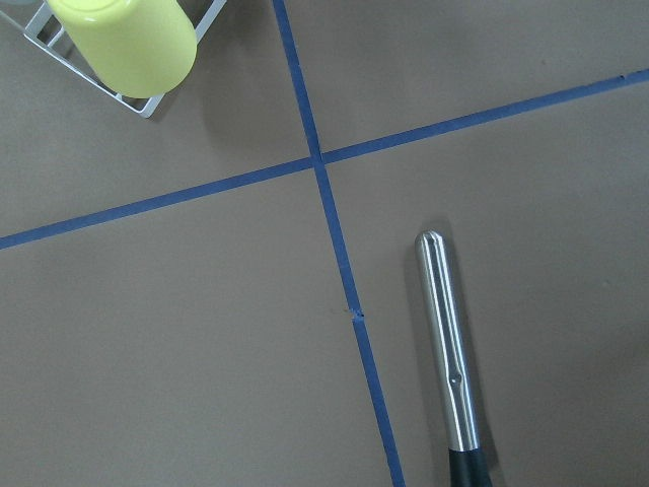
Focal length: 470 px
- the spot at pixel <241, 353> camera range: 40.1 cm
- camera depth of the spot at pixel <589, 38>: 39.6 cm
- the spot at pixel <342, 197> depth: 40.2 cm
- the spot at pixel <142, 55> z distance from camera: 29.4 cm
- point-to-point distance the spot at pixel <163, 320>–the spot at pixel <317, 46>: 27.1 cm
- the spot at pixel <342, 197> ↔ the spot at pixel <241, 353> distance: 15.8 cm
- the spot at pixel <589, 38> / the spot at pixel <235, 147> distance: 31.4 cm
